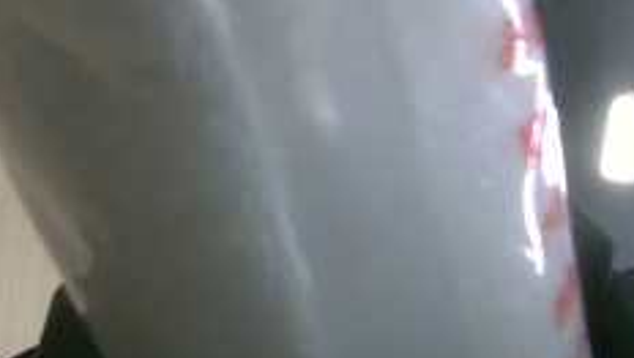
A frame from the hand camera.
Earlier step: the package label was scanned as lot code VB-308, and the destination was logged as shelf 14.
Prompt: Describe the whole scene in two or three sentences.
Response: A blurry, greyish-white object with a shiny, plastic-like surface fills most of the view, with red markings along its right side. A pale surface shows at the left edge, and dark shapes appear at the lower corners. The background on the right is dark, with a bright white light in it.

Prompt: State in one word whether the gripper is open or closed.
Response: Open

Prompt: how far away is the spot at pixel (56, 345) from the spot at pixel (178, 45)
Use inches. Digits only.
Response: 1.7

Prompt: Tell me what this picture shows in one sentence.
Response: It shows a blurry close-up of a shiny, greyish-white, plastic-like package with red markings down its right side.

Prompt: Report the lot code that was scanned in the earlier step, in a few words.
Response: Lot code VB-308

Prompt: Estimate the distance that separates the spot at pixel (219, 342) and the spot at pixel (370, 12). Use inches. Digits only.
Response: 1.3

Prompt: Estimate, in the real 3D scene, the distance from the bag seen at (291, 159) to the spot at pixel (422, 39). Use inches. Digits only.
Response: 0.6

